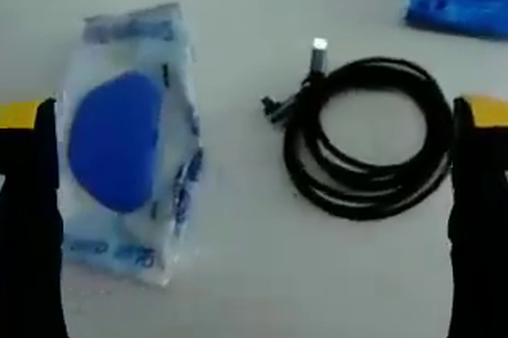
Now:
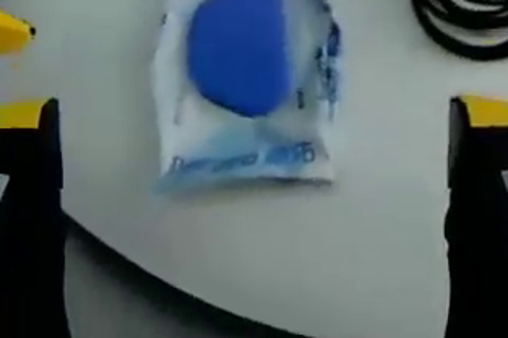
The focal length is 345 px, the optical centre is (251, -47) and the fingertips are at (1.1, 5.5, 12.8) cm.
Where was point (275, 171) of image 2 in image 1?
[118, 266]
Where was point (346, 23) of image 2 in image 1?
[215, 147]
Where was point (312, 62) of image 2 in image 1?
[171, 179]
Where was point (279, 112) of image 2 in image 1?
[135, 215]
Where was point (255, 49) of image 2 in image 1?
[127, 150]
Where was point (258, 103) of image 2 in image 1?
[120, 200]
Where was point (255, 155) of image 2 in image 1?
[106, 245]
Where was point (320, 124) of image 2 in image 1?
[164, 238]
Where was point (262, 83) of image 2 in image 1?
[126, 183]
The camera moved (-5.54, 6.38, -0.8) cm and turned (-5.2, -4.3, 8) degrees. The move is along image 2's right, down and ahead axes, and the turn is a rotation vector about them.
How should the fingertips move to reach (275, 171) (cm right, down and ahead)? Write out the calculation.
In image 1: (118, 266)
Lens distortion: too large to triangulate
Depth: about 15.7 cm
Right of the camera: about 1.2 cm
Down from the camera: about 11.6 cm
From the fingertips = (right, down, depth) - fingertips = (1.2, 11.6, 15.7) - (1.1, 5.5, 12.8) = (0.1, 6.1, 2.9) cm
Between the fingers? no
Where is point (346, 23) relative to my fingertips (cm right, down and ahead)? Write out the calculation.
In image 1: (215, 147)
Lens distortion: too large to triangulate
Depth: about 22.2 cm
Right of the camera: about 6.3 cm
Down from the camera: about 4.7 cm
From the fingertips = (right, down, depth) - fingertips = (6.3, 4.7, 22.2) - (1.1, 5.5, 12.8) = (5.2, -0.8, 9.4) cm
Between the fingers? no
